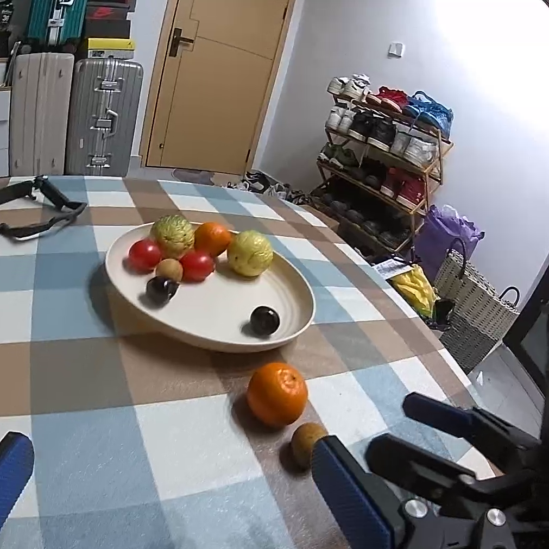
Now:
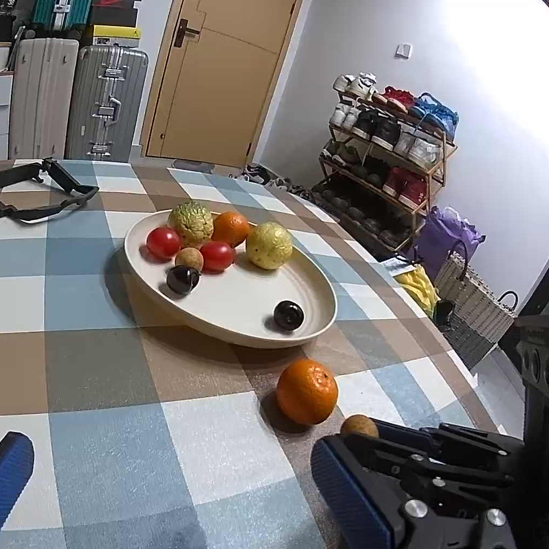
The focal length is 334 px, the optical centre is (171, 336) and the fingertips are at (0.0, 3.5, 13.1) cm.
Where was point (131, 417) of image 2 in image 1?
[105, 419]
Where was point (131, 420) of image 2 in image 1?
[105, 421]
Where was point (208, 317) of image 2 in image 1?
[182, 325]
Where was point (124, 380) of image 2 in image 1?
[101, 386]
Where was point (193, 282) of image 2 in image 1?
[170, 291]
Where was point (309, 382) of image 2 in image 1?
[276, 384]
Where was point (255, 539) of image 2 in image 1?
[220, 535]
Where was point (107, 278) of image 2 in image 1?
[91, 291]
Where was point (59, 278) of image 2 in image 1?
[47, 291]
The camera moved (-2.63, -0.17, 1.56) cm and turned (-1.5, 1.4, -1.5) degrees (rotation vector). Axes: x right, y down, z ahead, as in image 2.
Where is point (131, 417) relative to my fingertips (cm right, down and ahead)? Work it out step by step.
Same point in image 1: (105, 419)
Lens distortion: small
Without the rotation = (105, 419) rotated by (1.5, -1.4, 1.5) degrees = (95, 408)
Parallax in x = 95 − 131 = -36 px
Pixels from centre = 95 − 171 = -76 px
Depth = (focal length × move right − pixels from centre × move ahead) ÷ parallax = (334 × (-2.63) − (-76) × 1.56) ÷ (-36) = (-878.42 − (-118.56)) ÷ (-36) = -759.86 ÷ (-36) = 21.1 cm
Right of the camera ≈ -2.7 cm
Down from the camera ≈ 5.2 cm
Offset = (right, down, depth) − fingertips = (-2.7, 5.2, 21.1) − (0.0, 3.5, 13.1) = (-2.7, 1.7, 8.0) cm
Between the fingers? no
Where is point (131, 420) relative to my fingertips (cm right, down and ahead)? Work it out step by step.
Same point in image 1: (105, 421)
Lens distortion: small
Without the rotation = (105, 421) rotated by (1.5, -1.4, 1.5) degrees = (95, 410)
Parallax in x = 95 − 131 = -36 px
Pixels from centre = 95 − 171 = -76 px
Depth = (focal length × move right − pixels from centre × move ahead) ÷ parallax = (334 × (-2.63) − (-76) × 1.56) ÷ (-36) = (-878.42 − (-118.56)) ÷ (-36) = -759.86 ÷ (-36) = 21.1 cm
Right of the camera = (x − centre x) × depth ÷ focal length = (131 − 171) × 21.1 ÷ 334 = -2.5 cm
Down from the camera = (y − centre y) × depth ÷ focal length = (420 − 336) × 21.1 ÷ 334 = 5.3 cm
Offset = (right, down, depth) − fingertips = (-2.5, 5.3, 21.1) − (0.0, 3.5, 13.1) = (-2.5, 1.8, 8.0) cm
Between the fingers? no
